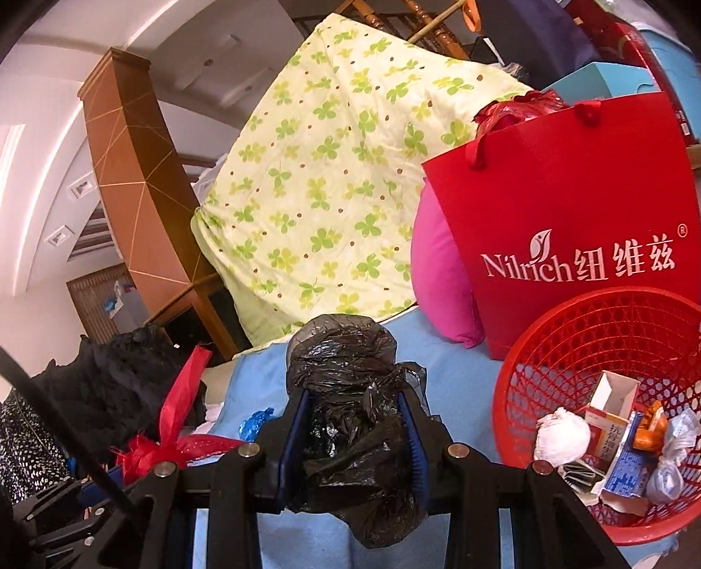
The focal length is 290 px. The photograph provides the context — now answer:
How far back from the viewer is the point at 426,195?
2.237 feet

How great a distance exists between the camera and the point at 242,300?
1296 mm

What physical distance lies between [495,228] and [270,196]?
3.558 feet

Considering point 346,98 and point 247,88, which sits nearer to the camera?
point 346,98

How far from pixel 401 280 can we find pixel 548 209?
31.39 inches

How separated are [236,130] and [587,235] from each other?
401.3 centimetres

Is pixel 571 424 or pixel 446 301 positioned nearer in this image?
pixel 571 424

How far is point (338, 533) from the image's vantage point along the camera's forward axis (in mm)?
242

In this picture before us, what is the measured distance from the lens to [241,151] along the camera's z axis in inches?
47.48

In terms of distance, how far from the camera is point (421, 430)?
8.0cm

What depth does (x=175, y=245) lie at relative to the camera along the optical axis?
113.3cm

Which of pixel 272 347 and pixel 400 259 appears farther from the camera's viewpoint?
pixel 400 259

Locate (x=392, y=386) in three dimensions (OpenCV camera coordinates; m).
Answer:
(0.017, 0.041, 0.111)

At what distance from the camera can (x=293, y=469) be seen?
0.072 meters

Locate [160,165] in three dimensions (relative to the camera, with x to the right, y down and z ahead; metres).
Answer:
(-0.991, -0.663, 1.198)

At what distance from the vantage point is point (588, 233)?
20.6cm

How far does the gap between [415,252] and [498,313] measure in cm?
32.7

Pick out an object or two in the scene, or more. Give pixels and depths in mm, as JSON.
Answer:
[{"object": "red basket", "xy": [580, 345], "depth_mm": 227}, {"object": "red paper bag", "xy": [580, 199], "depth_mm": 198}]
